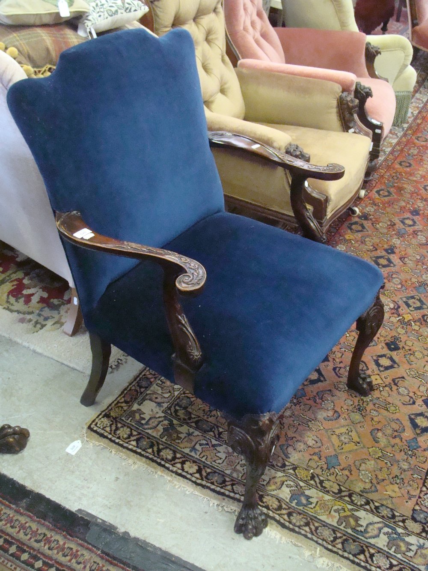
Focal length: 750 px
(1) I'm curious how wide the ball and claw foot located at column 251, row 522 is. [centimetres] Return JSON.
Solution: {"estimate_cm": 8.3}
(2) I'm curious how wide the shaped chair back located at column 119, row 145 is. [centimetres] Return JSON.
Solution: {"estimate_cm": 57.8}
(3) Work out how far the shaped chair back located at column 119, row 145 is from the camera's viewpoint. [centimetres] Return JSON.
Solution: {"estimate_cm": 180.6}
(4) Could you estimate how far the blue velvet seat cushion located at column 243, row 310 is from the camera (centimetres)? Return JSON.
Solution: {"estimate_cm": 176.4}
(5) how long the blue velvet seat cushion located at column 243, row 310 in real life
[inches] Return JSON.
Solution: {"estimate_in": 27.6}
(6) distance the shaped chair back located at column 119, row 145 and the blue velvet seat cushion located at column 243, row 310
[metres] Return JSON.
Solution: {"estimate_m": 0.499}
